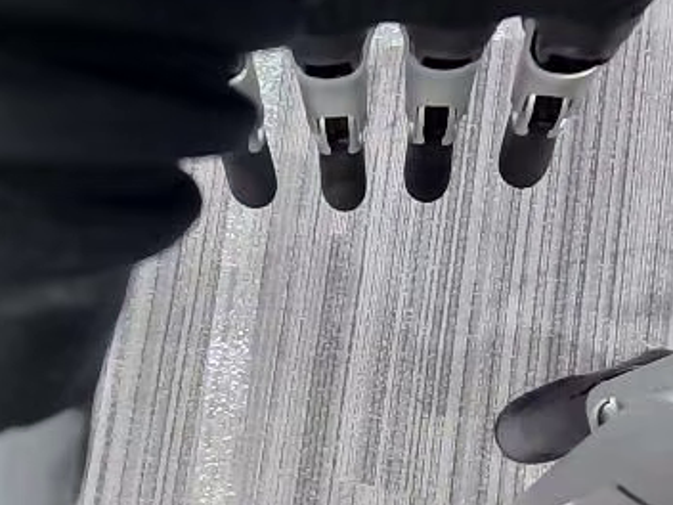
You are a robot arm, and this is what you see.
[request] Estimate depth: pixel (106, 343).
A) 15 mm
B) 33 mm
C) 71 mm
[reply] C
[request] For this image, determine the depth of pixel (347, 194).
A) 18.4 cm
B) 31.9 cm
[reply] A
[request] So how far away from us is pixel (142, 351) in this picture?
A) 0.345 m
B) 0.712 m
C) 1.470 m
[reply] B
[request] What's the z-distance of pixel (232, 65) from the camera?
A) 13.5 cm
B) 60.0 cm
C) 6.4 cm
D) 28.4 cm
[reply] C
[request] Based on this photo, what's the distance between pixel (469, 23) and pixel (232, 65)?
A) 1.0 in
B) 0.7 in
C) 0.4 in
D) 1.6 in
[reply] D
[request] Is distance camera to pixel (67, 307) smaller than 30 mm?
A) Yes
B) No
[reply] B
